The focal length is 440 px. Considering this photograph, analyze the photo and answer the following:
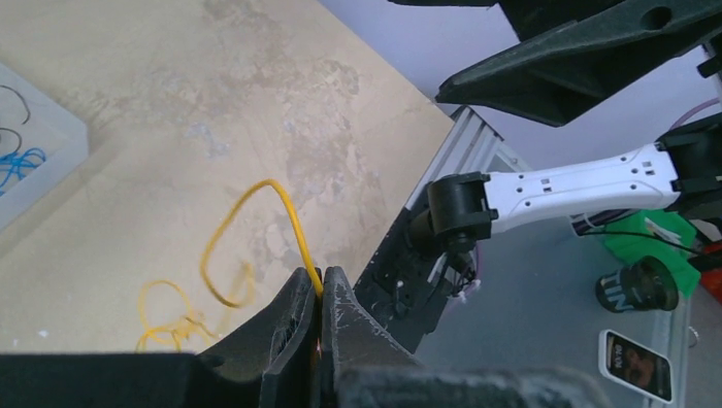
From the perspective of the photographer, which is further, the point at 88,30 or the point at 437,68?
the point at 437,68

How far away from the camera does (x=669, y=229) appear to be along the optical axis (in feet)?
2.702

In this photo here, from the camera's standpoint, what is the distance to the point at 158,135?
1.738 ft

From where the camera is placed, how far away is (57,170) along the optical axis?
439 millimetres

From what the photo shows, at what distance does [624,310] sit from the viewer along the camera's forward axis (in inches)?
29.13

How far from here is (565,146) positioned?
0.768 m

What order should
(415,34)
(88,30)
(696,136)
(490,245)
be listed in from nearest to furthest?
1. (696,136)
2. (88,30)
3. (490,245)
4. (415,34)

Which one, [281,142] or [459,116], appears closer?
[281,142]

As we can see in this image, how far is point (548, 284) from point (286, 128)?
1.590ft

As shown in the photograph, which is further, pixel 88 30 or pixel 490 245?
pixel 490 245

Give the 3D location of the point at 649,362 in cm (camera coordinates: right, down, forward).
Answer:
(48.1, 26.4, 75.2)

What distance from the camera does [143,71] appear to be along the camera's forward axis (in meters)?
0.554

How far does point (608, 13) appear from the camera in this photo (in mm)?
166

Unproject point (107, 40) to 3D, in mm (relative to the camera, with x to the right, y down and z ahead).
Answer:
(-323, -208, 547)

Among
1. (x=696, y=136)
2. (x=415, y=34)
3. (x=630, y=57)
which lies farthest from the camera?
(x=415, y=34)

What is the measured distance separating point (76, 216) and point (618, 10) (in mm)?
497

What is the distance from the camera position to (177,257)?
19.18 inches

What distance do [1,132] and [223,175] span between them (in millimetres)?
232

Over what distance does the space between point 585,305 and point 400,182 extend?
0.379 meters

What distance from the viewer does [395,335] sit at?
1.852 feet

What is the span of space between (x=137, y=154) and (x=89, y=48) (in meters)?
0.154

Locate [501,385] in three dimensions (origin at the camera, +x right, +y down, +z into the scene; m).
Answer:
(0.010, 0.013, 0.033)

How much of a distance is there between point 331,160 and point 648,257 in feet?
1.746
